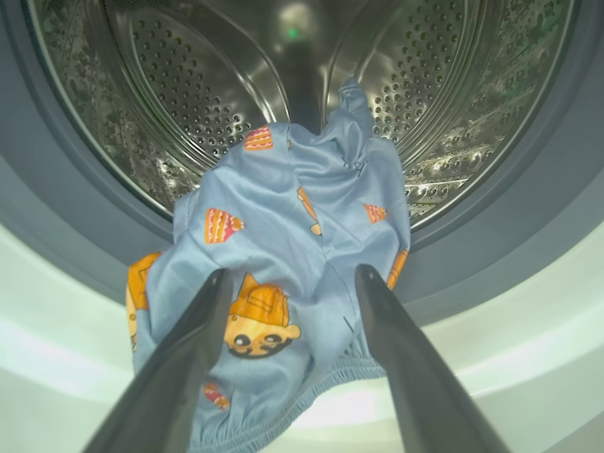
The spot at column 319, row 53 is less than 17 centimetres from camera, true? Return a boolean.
false
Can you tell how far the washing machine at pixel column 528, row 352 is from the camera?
19.8 centimetres
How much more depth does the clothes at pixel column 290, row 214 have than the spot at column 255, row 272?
2.5 centimetres
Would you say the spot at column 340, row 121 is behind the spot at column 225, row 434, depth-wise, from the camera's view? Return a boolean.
true
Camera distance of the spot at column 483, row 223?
20.7 centimetres
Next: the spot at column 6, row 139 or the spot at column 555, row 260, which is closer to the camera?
the spot at column 6, row 139
